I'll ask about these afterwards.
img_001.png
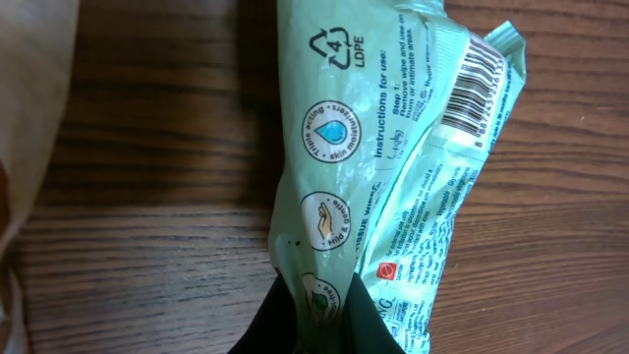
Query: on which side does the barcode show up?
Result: right
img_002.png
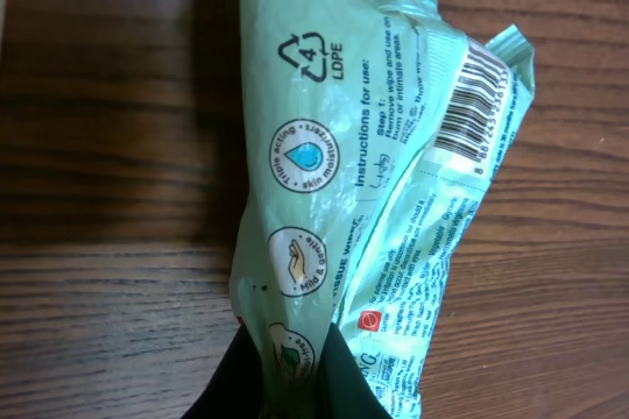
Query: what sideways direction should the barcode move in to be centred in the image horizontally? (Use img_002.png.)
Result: left
